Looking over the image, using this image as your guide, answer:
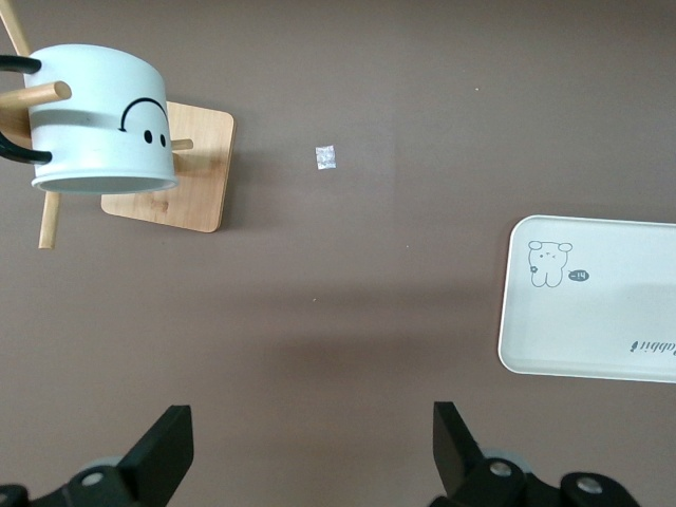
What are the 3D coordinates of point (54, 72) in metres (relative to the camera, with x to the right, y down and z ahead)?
(-0.184, -0.119, 0.260)

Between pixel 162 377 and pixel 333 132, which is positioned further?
pixel 162 377

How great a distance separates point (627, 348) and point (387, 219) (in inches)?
15.12

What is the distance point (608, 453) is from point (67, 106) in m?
0.754

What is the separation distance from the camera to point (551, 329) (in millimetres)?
567

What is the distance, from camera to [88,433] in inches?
23.51

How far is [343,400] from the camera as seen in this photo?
23.02 inches

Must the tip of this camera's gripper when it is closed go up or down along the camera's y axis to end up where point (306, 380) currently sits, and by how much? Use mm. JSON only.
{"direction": "down", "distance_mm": 113}

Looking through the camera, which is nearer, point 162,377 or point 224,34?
point 224,34

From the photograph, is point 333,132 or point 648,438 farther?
point 648,438

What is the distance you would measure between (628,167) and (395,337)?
0.389 meters

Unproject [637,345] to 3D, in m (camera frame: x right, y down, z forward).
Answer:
(0.415, 0.123, 0.568)

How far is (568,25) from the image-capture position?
0.526 m

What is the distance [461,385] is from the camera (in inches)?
22.81

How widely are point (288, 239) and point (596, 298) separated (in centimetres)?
43.2

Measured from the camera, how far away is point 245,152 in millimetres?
550

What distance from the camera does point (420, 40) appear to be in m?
0.531

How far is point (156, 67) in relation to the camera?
1.770 ft

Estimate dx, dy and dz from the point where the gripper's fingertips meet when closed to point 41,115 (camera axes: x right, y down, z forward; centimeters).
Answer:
(-18.3, -15.4, 9.8)

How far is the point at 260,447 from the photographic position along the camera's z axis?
0.595m

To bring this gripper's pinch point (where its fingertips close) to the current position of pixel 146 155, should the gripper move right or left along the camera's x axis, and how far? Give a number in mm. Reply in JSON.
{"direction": "left", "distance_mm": 127}

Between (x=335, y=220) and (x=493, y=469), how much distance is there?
0.469 metres

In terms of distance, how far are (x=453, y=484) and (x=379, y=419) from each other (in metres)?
0.495

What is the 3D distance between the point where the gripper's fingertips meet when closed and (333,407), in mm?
448

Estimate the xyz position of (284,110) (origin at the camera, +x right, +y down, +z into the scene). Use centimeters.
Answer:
(-7.5, -19.7, 54.4)
